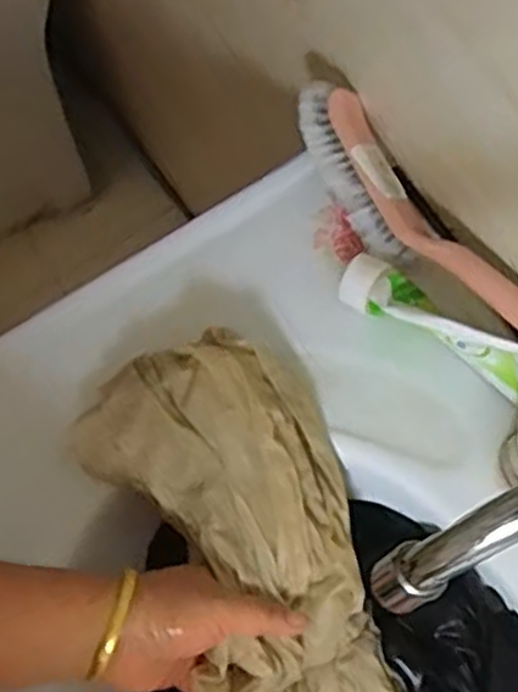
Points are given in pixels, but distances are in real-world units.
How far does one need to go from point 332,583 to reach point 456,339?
162 millimetres

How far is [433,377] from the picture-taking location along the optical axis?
53.4 cm

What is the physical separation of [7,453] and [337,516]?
0.685 ft

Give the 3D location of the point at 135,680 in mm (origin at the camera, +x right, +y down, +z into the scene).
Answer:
(-66, 177, 449)

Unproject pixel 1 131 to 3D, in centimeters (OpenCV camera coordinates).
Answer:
(-34.5, -28.3, 130.4)

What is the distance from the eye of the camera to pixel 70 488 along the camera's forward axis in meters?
0.552

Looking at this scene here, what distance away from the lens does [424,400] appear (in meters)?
0.534

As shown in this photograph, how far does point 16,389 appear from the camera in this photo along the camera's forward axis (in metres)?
0.557

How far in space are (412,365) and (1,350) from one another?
25.1 cm

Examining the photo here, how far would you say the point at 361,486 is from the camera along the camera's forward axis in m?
0.533

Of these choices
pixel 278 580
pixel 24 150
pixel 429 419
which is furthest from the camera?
pixel 24 150

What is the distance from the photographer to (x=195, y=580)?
0.458 meters

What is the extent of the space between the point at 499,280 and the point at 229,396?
0.566 feet

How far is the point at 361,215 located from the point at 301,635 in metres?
0.256

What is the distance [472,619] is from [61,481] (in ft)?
0.878

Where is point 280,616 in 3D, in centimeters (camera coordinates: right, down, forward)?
(1.1, 14.7, 45.6)

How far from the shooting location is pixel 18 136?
1.319 m

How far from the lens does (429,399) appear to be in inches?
21.00

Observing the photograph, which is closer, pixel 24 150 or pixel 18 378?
pixel 18 378

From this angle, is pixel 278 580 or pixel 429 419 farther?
pixel 429 419

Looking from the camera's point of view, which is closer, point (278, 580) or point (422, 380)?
point (278, 580)

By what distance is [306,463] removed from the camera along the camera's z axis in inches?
19.71

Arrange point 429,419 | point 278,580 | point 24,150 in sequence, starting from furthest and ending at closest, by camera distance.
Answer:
point 24,150 > point 429,419 > point 278,580
